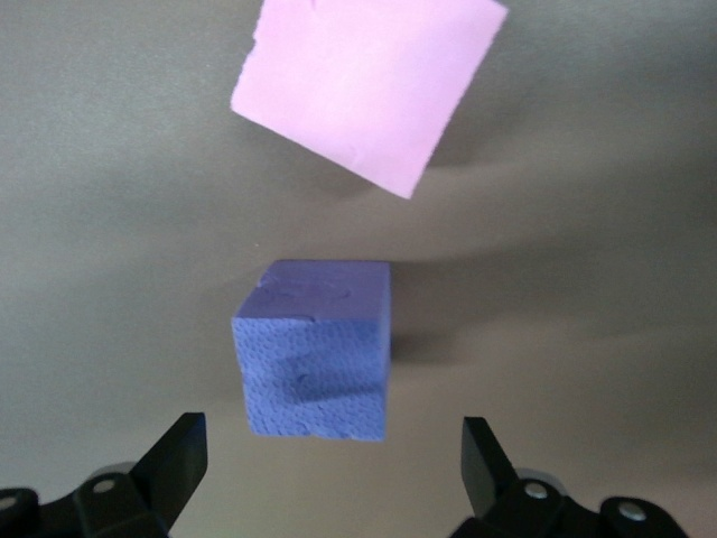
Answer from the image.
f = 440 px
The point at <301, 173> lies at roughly 19.8 centimetres from the camera.
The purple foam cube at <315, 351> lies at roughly 16.4 centimetres from the camera.
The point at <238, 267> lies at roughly 21.9 centimetres from the camera.
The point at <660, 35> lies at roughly 16.4 centimetres from the camera.
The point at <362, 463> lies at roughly 26.7 centimetres from the camera.
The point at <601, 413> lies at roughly 23.7 centimetres from the camera.
